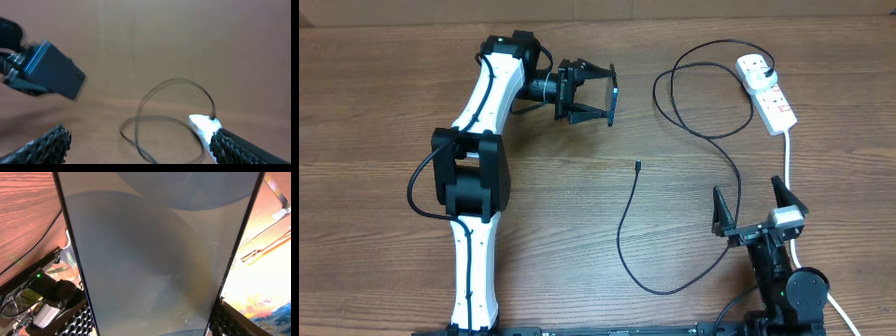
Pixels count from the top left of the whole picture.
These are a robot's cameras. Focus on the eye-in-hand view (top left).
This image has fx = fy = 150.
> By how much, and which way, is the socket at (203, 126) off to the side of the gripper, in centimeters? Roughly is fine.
Right 16 cm
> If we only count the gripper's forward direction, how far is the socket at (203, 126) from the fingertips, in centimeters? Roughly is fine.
24 cm
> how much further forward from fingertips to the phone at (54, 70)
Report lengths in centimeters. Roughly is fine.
22 cm
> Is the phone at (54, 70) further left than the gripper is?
Yes
